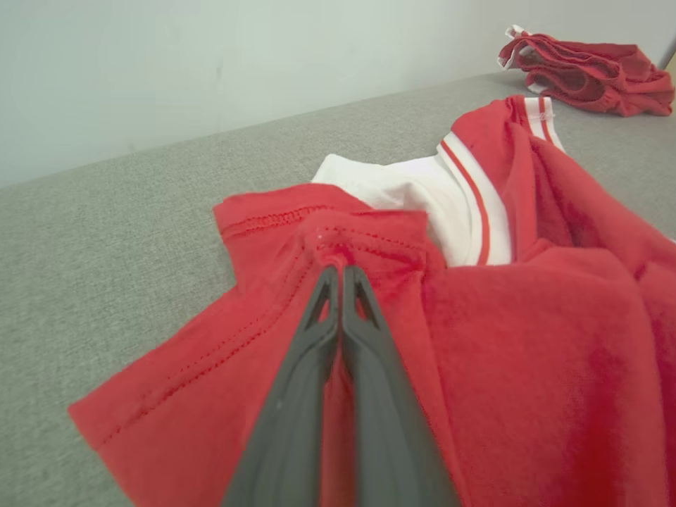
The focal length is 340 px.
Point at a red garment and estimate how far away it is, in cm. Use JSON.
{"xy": [603, 78], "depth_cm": 31.7}
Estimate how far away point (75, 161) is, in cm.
38.1
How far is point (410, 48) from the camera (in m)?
0.513
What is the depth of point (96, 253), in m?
0.165
